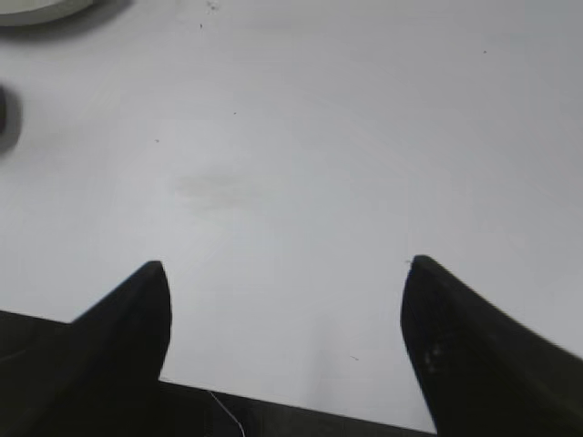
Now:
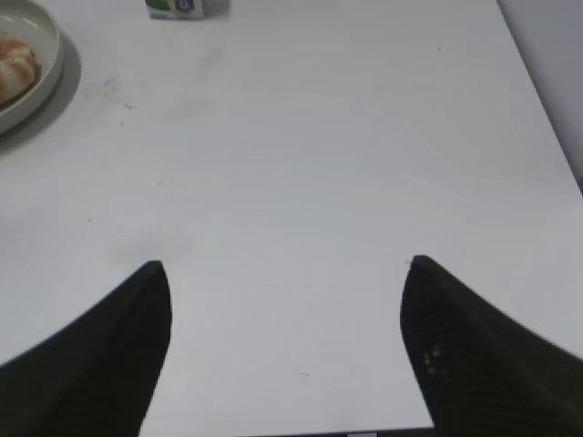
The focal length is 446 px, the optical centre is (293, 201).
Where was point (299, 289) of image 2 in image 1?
[361, 230]
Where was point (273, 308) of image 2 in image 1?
[329, 245]
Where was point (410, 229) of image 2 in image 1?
[505, 183]
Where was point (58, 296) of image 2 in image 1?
[102, 184]
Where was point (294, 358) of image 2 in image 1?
[343, 304]
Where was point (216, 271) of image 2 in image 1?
[272, 191]
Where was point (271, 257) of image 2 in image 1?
[335, 185]
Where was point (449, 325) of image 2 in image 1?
on the gripper
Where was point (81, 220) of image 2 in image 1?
[129, 99]
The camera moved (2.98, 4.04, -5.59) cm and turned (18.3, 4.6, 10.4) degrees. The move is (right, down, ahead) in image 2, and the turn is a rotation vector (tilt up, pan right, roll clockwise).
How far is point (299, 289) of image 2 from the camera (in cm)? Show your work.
In image 1: (361, 230)
Lens distortion: small
With the camera's turn undone = (361, 230) rotated by (-18.3, -4.6, -10.4) degrees = (346, 369)
Parallax in y = 369 - 289 = 80 px
Pixels from centre = 369 - 201 = 168 px
Depth = (focal length · move down - pixels from centre · move ahead) / parallax = (446 · 4.04 - 168 · (-5.59)) / 80 = (1801.84 - (-939.12)) / 80 = 2740.96 / 80 = 34.3 cm
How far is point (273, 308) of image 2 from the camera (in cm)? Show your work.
In image 1: (329, 245)
Lens distortion: small
With the camera's turn undone = (329, 245) rotated by (-18.3, -4.6, -10.4) degrees = (316, 393)
Parallax in y = 393 - 308 = 85 px
Pixels from centre = 393 - 201 = 192 px
Depth = (focal length · move down - pixels from centre · move ahead) / parallax = (446 · 4.04 - 192 · (-5.59)) / 85 = (1801.84 - (-1073.28)) / 85 = 2875.12 / 85 = 33.8 cm
